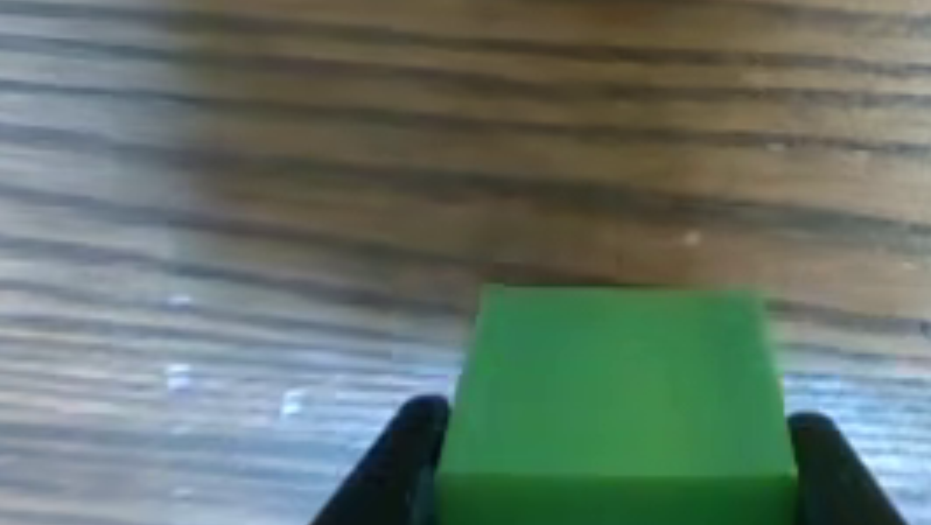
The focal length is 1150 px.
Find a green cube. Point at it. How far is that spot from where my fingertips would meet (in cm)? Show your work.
Where the fingertips would meet: pixel (614, 472), depth ≈ 9.9 cm
Green cube: pixel (621, 460), depth ≈ 8.1 cm
Forward = object depth − fingertip depth = 8.1 − 9.9 = -1.8 cm
Right of the fingertips ≈ 0.0 cm
Down from the fingertips ≈ -0.7 cm
Distance = √(forward² + right² + down²) = √((-1.8)² + 0.0² + (-0.7)²) = 1.9 cm
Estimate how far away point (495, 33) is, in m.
0.11
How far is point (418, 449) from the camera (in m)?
0.09
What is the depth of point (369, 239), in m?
0.12
